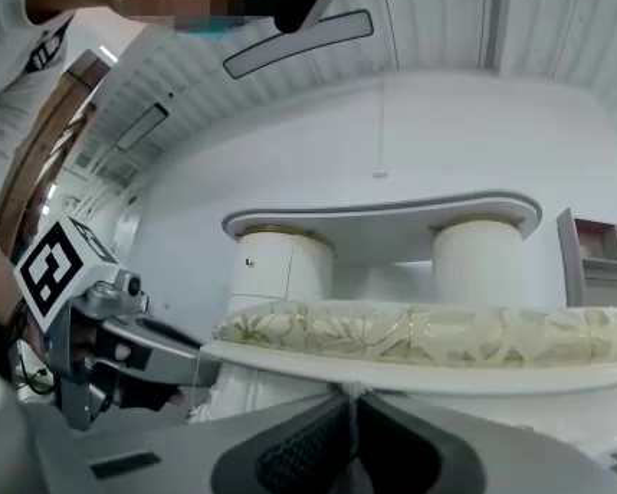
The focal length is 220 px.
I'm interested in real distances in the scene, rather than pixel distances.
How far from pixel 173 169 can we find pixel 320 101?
82.48 inches

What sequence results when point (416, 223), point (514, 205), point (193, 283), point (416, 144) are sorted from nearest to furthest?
1. point (514, 205)
2. point (416, 223)
3. point (416, 144)
4. point (193, 283)

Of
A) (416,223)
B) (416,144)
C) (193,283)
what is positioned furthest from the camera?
(193,283)

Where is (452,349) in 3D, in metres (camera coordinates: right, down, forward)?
(0.064, 0.045, 0.076)

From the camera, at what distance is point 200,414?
11.7 cm

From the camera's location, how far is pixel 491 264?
419mm

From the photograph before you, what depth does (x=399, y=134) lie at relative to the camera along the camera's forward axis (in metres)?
1.37

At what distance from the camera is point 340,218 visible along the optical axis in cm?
66.7

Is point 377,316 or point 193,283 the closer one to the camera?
point 377,316

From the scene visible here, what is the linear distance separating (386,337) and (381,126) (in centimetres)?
173.1

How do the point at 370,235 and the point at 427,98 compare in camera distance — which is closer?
the point at 370,235

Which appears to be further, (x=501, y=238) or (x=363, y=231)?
(x=363, y=231)

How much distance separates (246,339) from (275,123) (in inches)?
91.51

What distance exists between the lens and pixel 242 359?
0.395 ft

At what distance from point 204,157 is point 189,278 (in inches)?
56.74

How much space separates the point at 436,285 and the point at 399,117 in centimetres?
143.2

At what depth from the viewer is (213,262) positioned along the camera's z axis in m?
1.69

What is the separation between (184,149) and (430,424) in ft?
11.86

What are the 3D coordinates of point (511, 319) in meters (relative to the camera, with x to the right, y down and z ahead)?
(0.095, 0.031, 0.071)

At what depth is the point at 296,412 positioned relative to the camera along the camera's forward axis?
0.253 feet

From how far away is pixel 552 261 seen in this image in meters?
0.67

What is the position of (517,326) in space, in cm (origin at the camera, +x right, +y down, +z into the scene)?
(9.5, 3.4, 6.7)

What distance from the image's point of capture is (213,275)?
163.9 cm
